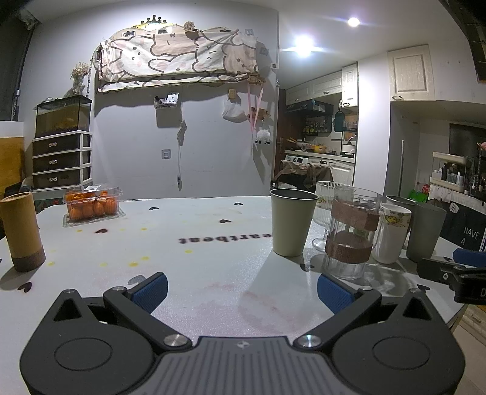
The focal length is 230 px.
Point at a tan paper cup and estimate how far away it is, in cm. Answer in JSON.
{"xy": [292, 206], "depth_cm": 34.1}
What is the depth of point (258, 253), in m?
0.385
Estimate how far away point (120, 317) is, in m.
0.074
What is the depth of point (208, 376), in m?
0.048
